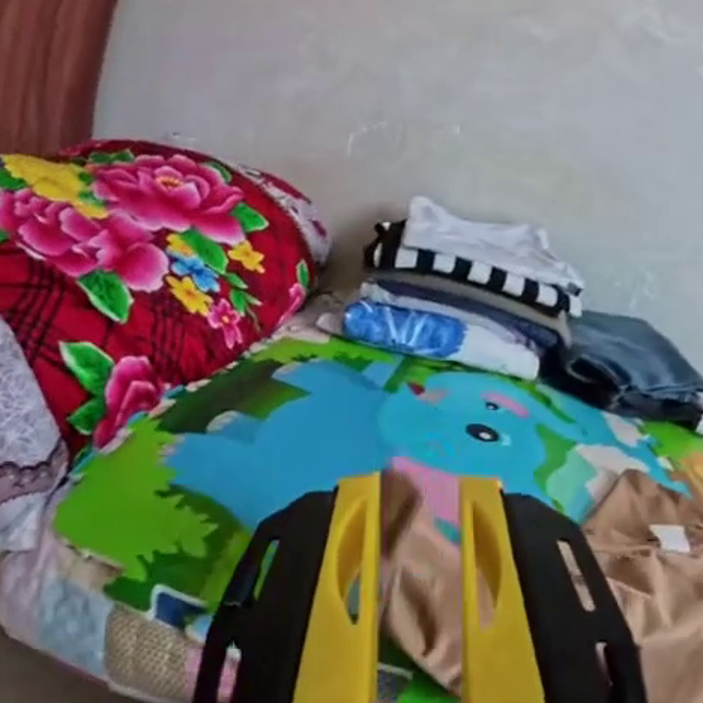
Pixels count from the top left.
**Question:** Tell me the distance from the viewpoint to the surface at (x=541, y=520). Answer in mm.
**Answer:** 88 millimeters

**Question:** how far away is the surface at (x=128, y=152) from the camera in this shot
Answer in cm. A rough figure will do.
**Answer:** 94 centimeters

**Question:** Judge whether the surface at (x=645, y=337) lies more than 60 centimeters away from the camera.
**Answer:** yes

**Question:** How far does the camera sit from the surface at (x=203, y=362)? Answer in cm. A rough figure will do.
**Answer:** 64 centimeters

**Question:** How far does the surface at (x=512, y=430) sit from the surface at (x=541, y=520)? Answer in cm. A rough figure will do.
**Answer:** 62 centimeters

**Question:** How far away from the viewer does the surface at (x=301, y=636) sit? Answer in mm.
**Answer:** 66 millimeters

